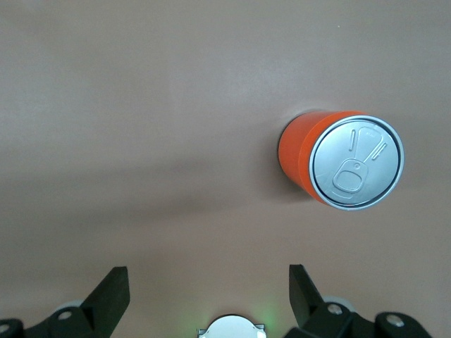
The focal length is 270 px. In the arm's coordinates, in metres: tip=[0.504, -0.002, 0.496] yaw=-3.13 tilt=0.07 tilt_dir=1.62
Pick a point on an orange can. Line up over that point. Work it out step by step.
Orange can: pixel (343, 156)
Going straight down, the gripper lands at: (220, 156)
Gap right in the image ~ 0.211 m
Gap up in the image ~ 0.026 m
Image right, in the arm's axes = (cos(yaw), sin(yaw)) = (cos(-3.13), sin(-3.13)) = (-1.000, -0.012)
Image up, in the arm's axes = (-sin(yaw), cos(yaw)) = (0.012, -1.000)
Move = gap right * image right + gap up * image up = 0.211 * (-1.000, -0.012) + 0.026 * (0.012, -1.000) = (-0.211, -0.029) m
Target = tip + move = (0.504, -0.002) + (-0.211, -0.029) = (0.293, -0.031) m
Length of the move = sqrt((-0.211)**2 + (-0.029)**2) = 0.213 m
Lined up to begin with (within 0.02 m)? 0.213 >= 0.02, so no
